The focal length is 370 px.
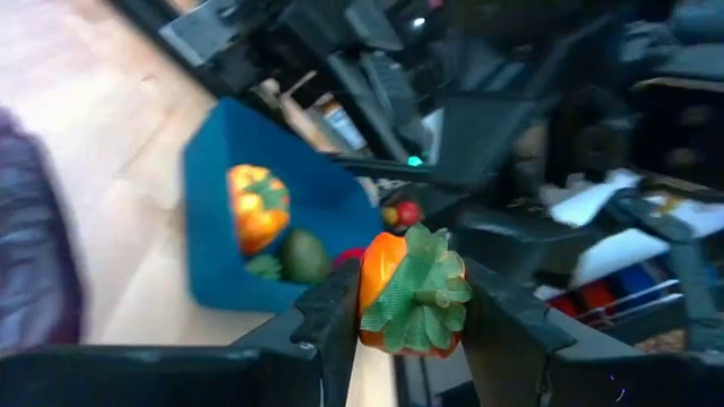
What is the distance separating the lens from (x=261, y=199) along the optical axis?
0.312 meters

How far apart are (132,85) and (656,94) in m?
0.398

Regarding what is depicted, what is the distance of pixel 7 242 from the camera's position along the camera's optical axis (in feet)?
0.581

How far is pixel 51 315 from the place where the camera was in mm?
168

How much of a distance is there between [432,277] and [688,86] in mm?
138

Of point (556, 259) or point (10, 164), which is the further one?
point (10, 164)

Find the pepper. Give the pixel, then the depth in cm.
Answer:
(410, 294), 9.2 cm

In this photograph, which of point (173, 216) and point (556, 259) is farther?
point (173, 216)

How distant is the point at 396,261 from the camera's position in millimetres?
96

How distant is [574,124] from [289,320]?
0.153 meters

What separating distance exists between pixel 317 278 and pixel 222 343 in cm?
10.6

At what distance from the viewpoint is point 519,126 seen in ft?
0.378

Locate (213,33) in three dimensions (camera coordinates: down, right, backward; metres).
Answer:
(-0.221, -0.193, -0.461)

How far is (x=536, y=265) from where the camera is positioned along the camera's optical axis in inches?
6.75

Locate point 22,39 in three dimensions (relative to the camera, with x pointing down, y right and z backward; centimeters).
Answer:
(-12.6, -25.7, -27.2)

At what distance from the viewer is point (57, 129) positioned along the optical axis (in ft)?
0.850

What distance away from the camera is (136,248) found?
26.4 centimetres

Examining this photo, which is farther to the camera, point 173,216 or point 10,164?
point 173,216
